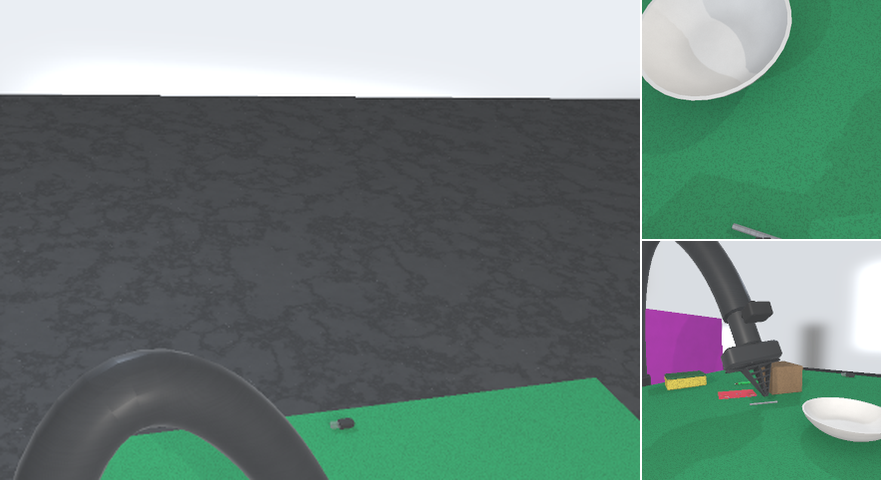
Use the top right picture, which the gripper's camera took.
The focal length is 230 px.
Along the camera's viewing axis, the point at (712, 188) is 167mm out.
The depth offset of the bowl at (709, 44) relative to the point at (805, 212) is 56mm.
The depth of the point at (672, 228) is 164mm.
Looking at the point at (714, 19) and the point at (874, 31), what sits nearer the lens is the point at (874, 31).
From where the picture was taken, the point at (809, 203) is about 149mm away.
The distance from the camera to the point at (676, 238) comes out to 161mm.
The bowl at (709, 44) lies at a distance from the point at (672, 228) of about 144mm.
